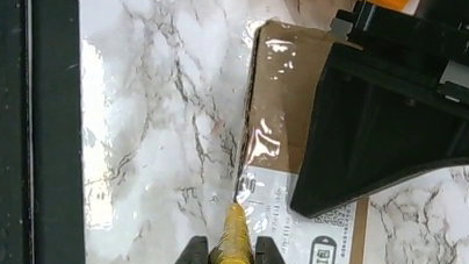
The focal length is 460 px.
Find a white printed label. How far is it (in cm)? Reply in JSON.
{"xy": [314, 247], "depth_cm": 23.9}
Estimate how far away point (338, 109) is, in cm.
20.7
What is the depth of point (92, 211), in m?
0.302
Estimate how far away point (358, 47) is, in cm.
18.4
